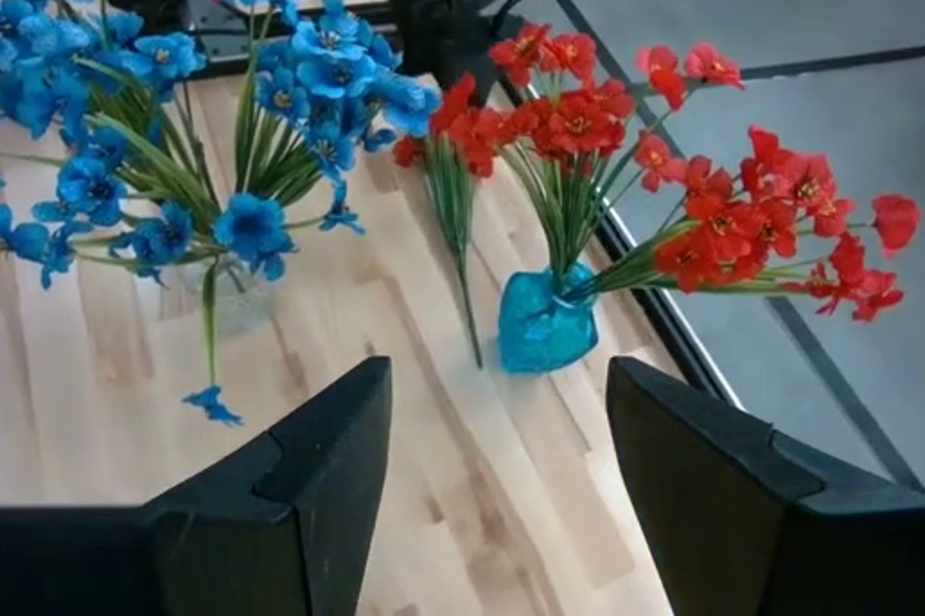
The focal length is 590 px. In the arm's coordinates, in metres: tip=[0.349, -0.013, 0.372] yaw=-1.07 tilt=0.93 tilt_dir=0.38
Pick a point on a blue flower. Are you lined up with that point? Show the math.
Blue flower: pixel (20, 239)
Spot straight below the gripper: (391, 584)
Gap right in the image ≈ -0.192 m
Gap up in the image ≈ 0.118 m
Image right, in the arm's axes = (cos(yaw), sin(yaw)) = (cos(-1.07), sin(-1.07)) = (0.480, -0.877)
Image up, in the arm's axes = (-sin(yaw), cos(yaw)) = (0.877, 0.480)
Move = gap right × image right + gap up × image up = -0.192 × (0.480, -0.877) + 0.118 × (0.877, 0.480) = (0.011, 0.225) m
Target = tip + move = (0.349, -0.013) + (0.011, 0.225) = (0.360, 0.212) m
Distance to move = √(0.011² + 0.225²) = 0.225 m
Lined up (within 0.02 m)? 0.225 ≥ 0.02, so no
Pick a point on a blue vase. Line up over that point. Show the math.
Blue vase: pixel (546, 327)
Spot straight below the gripper: (391, 584)
Gap right in the image ≈ 0.107 m
Gap up in the image ≈ 0.179 m
Image right, in the arm's axes = (cos(yaw), sin(yaw)) = (cos(-1.07), sin(-1.07)) = (0.480, -0.877)
Image up, in the arm's axes = (-sin(yaw), cos(yaw)) = (0.877, 0.480)
Move = gap right × image right + gap up × image up = 0.107 × (0.480, -0.877) + 0.179 × (0.877, 0.480) = (0.208, -0.008) m
Target = tip + move = (0.349, -0.013) + (0.208, -0.008) = (0.557, -0.021) m
Distance to move = √(0.208² + (-0.008)²) = 0.208 m
Lined up before moving (within 0.02 m)? 0.208 ≥ 0.02, so no
